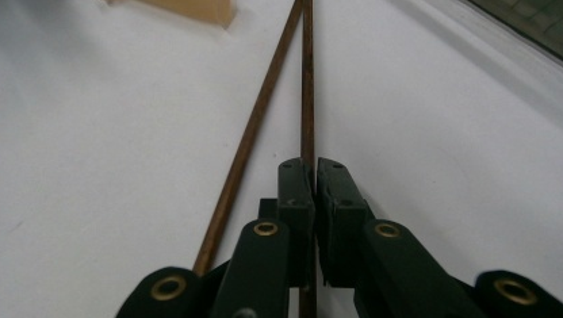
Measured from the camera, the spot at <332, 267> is 3 inches away.
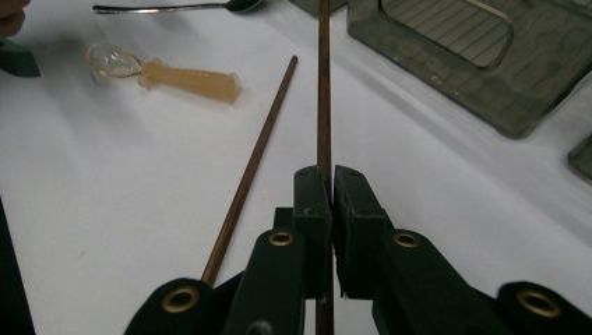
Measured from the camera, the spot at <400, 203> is 7 inches away.
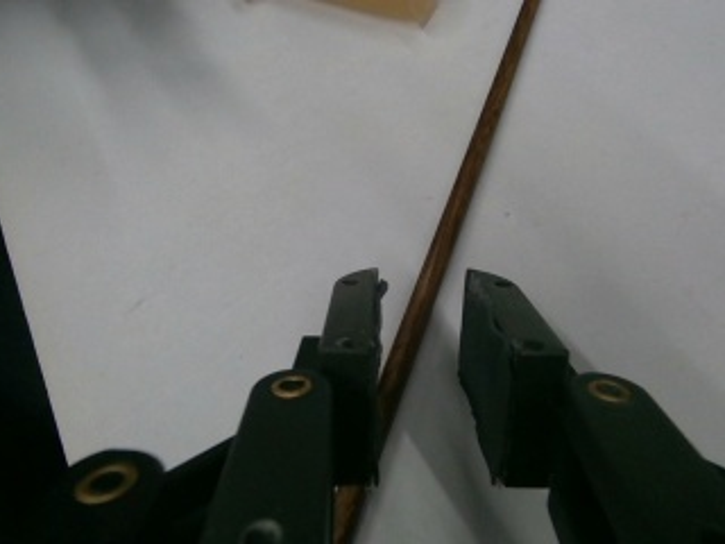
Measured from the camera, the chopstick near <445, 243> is 5 inches away.
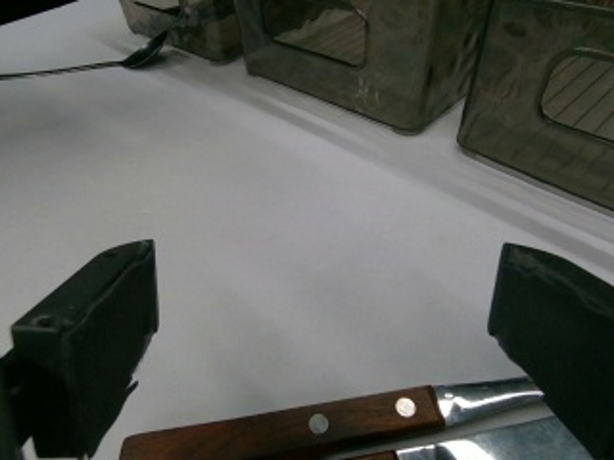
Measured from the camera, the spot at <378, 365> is 6 inches away.
